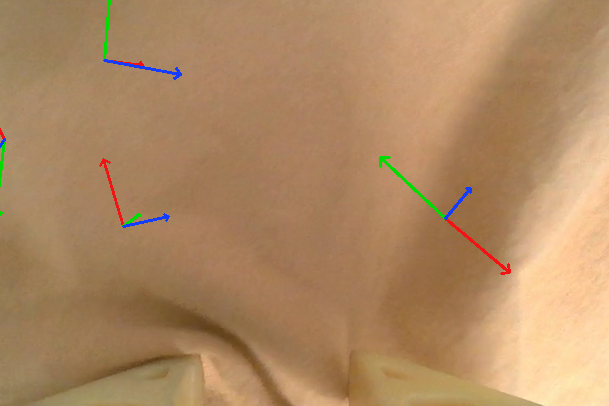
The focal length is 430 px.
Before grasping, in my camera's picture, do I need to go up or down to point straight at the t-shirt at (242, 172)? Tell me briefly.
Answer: Pointing the TCP at the t-shirt at (242, 172) means moving it in the image up.
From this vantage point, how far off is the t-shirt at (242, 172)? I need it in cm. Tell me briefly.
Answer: In this image, the depth of the t-shirt at (242, 172) is roughly 8 centimetres.
